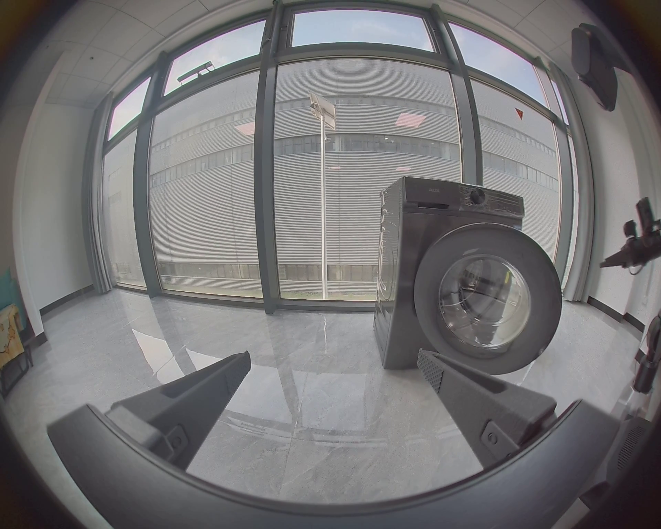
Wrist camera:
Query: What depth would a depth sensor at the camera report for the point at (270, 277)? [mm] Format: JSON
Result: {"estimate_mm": 1246}
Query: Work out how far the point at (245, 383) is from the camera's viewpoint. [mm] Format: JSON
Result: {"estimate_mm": 671}
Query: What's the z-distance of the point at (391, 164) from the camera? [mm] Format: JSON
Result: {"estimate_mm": 1094}
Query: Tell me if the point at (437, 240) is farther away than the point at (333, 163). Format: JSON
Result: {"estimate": false}
